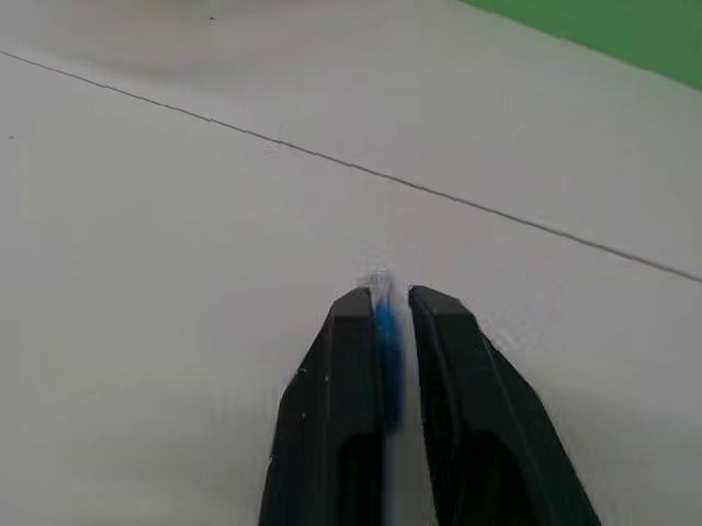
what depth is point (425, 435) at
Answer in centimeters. 8.0
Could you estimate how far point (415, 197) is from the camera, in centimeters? 13.1
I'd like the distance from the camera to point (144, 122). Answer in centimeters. 14.3
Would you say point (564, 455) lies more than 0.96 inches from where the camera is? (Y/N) Y
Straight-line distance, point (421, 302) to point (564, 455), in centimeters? 3.4
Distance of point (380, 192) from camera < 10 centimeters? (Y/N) N
